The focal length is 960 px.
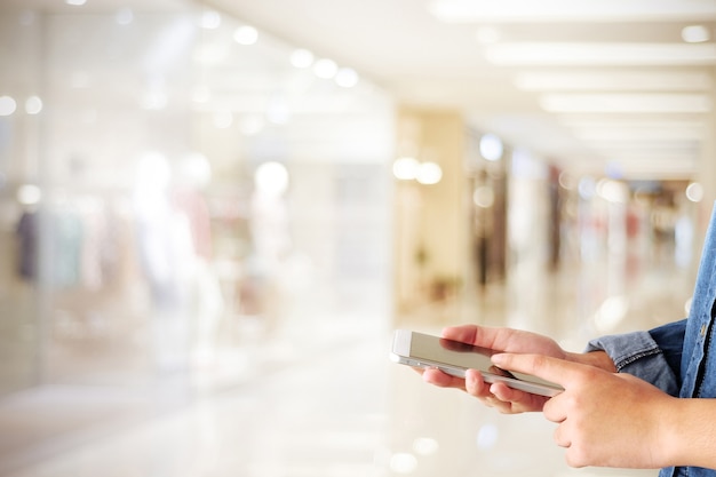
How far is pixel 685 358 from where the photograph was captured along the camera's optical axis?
1227mm

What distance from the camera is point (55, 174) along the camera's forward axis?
310 inches

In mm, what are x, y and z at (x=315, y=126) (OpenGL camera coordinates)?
(-485, 1266, -10898)

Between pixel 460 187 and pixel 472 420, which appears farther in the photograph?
pixel 460 187

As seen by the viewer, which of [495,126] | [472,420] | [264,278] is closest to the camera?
[472,420]

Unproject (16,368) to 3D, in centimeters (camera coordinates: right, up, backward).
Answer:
(-265, -101, -748)

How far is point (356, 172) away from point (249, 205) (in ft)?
10.7

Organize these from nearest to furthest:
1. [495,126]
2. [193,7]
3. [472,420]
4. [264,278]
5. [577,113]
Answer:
[472,420]
[193,7]
[264,278]
[577,113]
[495,126]

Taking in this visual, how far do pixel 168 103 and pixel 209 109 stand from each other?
0.42 metres

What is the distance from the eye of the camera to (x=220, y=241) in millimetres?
8828

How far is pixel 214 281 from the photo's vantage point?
868 cm

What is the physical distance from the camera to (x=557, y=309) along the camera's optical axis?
15.5 metres

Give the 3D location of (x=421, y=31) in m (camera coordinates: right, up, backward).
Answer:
(0.63, 2.06, -9.60)

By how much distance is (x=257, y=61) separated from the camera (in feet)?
31.3

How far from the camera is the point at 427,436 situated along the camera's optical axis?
6270 mm

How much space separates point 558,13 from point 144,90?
147 inches

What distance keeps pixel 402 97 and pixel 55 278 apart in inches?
317

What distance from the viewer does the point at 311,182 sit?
10.7 meters

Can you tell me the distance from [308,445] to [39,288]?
308cm

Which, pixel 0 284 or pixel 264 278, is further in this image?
pixel 264 278

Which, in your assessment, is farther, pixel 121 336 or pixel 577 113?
pixel 577 113

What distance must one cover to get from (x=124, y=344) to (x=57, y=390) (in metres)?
0.66

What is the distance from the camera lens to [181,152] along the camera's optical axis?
821 cm
